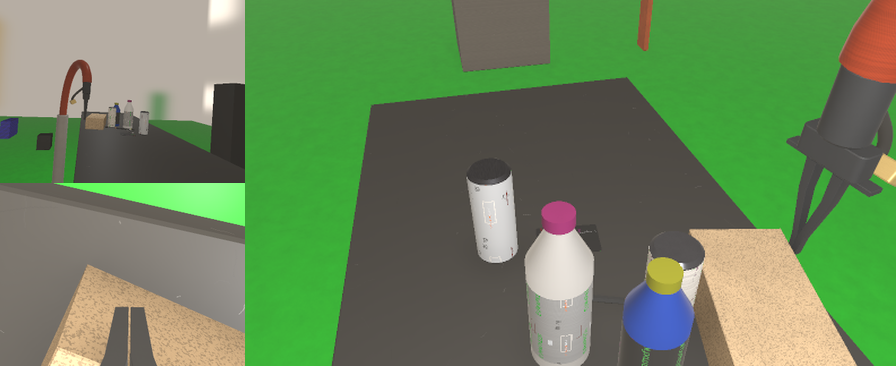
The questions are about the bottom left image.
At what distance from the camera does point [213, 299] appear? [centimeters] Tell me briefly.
The distance from the camera to point [213, 299] is 17.1 cm.
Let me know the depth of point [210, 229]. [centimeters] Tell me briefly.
Point [210, 229] appears at a camera distance of 15.9 cm.
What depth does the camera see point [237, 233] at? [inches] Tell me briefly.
From the lens, point [237, 233] is about 6.4 in away.
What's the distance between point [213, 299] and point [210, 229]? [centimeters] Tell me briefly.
The Euclidean distance from point [213, 299] to point [210, 229] measures 4.0 cm.
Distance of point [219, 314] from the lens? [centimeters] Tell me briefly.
The range from the camera to point [219, 314] is 17.6 cm.
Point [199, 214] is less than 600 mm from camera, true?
No.
